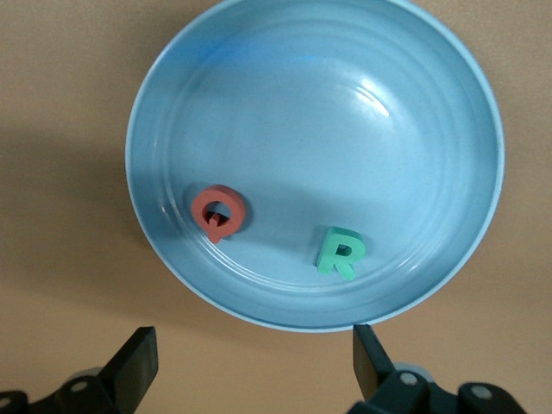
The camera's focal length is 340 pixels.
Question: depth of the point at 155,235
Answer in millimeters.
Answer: The camera is 201 millimeters from the point at 155,235.

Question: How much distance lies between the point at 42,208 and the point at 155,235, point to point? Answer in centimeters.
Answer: The distance is about 9.5 centimeters.

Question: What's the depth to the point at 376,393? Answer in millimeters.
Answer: It's 97 millimeters away.

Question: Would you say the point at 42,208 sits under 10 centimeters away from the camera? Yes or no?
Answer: No

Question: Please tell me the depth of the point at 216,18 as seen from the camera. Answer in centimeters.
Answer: Estimated at 14.7 centimeters.

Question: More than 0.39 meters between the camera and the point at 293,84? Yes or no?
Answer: No

